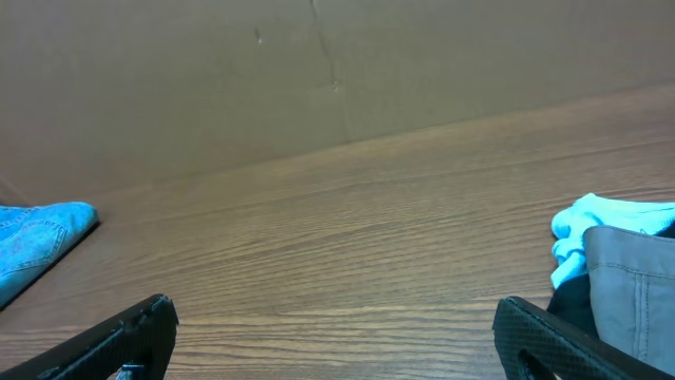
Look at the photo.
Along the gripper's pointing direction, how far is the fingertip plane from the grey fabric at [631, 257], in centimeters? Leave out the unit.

12.5

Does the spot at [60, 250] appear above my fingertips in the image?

yes

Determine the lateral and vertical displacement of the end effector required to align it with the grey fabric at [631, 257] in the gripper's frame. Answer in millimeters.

right by 206 / down by 70

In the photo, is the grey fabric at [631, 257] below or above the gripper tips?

above

